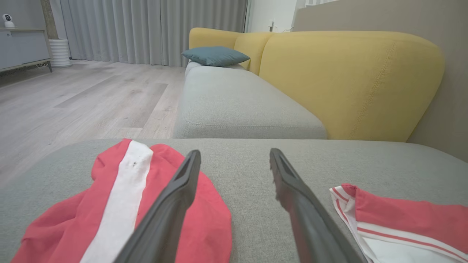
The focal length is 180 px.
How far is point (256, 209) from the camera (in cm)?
23.8
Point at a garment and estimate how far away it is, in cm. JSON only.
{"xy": [80, 233], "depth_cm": 16.4}
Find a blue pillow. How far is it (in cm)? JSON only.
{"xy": [210, 56], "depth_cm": 152.6}
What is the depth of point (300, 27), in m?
1.506
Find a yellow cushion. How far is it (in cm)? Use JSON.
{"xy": [361, 76], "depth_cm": 58.5}
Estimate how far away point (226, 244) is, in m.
0.176
